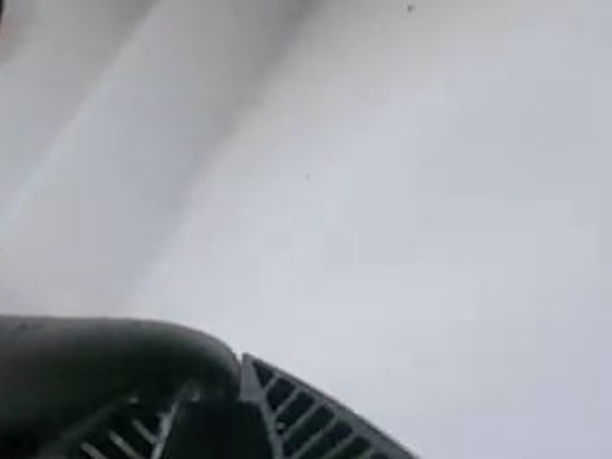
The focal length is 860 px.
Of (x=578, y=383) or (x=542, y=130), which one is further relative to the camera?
(x=542, y=130)

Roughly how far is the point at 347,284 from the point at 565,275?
19.9 centimetres

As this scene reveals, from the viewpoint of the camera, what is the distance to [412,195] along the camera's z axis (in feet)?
2.176

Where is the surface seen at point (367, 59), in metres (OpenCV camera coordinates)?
(0.064, -0.178, 0.909)

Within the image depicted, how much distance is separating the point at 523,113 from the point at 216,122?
58.9 centimetres

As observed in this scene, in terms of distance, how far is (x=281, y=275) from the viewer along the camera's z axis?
2.432 feet

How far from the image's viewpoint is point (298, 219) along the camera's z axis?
0.788 meters

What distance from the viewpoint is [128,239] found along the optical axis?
105.1 centimetres

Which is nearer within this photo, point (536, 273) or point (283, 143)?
point (536, 273)

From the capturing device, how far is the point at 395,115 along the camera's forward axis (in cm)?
77.4

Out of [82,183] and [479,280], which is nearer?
[479,280]

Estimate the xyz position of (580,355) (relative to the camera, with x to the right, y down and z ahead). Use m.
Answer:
(0.138, 0.063, 0.441)

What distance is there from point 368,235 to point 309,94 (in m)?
0.337

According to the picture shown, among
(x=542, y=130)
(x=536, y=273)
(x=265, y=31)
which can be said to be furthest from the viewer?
(x=265, y=31)

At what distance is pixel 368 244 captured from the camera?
26.24 inches

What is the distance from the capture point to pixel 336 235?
2.338ft

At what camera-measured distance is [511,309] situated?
0.499 metres

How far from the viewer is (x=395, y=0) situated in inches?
37.74

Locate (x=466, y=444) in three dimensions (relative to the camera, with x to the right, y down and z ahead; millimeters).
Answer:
(84, 113, 460)

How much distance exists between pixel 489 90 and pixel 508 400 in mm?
297

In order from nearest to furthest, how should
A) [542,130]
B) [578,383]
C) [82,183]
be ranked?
[578,383] → [542,130] → [82,183]

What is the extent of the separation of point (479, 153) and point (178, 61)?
606mm

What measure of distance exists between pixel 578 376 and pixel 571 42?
0.971 ft
